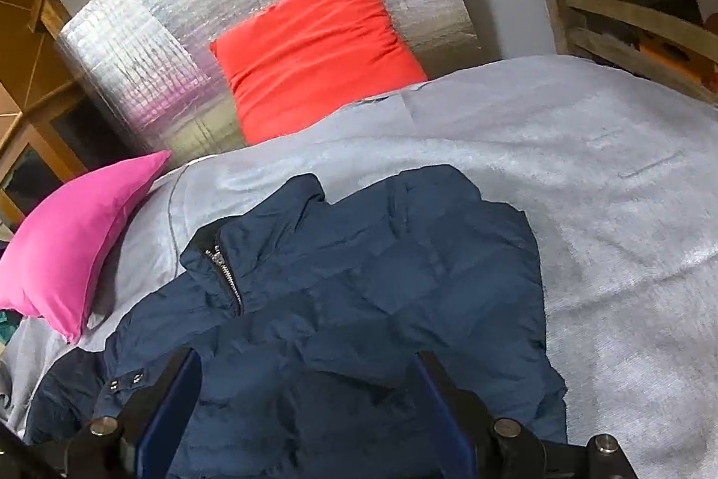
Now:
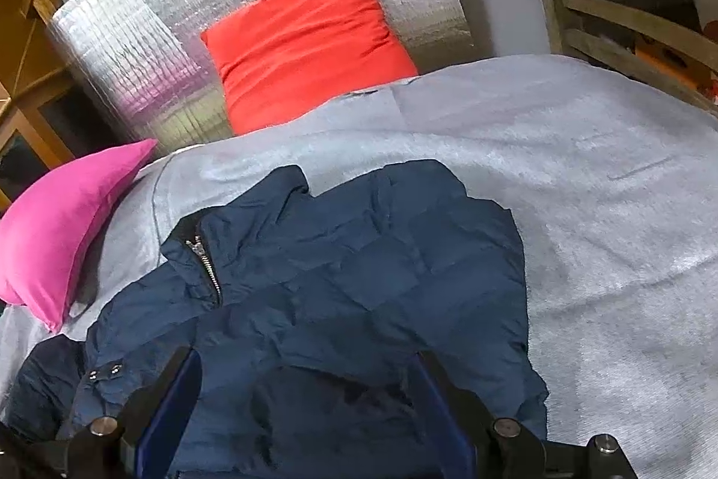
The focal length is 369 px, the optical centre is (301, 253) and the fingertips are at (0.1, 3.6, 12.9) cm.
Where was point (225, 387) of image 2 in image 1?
[249, 392]
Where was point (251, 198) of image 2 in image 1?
[268, 207]
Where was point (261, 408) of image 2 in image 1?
[287, 413]
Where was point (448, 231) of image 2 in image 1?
[465, 235]
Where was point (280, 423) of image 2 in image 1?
[306, 427]
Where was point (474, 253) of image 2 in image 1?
[490, 255]
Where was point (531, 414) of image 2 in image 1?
[550, 410]
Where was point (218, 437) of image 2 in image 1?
[245, 441]
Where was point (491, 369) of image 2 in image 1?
[511, 368]
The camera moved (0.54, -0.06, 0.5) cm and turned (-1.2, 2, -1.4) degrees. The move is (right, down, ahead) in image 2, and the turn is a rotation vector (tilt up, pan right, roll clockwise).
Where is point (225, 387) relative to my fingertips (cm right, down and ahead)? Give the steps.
In image 1: (249, 392)
Lens distortion: small
Without the rotation = (249, 392) rotated by (1.2, -2, 1.4) degrees = (233, 383)
Parallax in x = 233 - 225 = 8 px, too small to triangulate
Estimated depth ≈ 23.1 cm
Right of the camera ≈ -5.0 cm
Down from the camera ≈ 8.9 cm
Offset = (right, down, depth) - fingertips = (-5.0, 8.9, 23.1) - (0.1, 3.6, 12.9) = (-5.1, 5.3, 10.2) cm
Between the fingers? no
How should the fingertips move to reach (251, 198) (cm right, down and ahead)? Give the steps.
In image 1: (268, 207)
Lens distortion: small
Without the rotation = (268, 207) rotated by (1.2, -2, 1.4) degrees = (256, 198)
Parallax in x = 256 - 251 = 5 px, too small to triangulate
Estimated depth ≈ 37.2 cm
Right of the camera ≈ -5.1 cm
Down from the camera ≈ -5.7 cm
Offset = (right, down, depth) - fingertips = (-5.1, -5.7, 37.2) - (0.1, 3.6, 12.9) = (-5.2, -9.3, 24.3) cm
Between the fingers? no
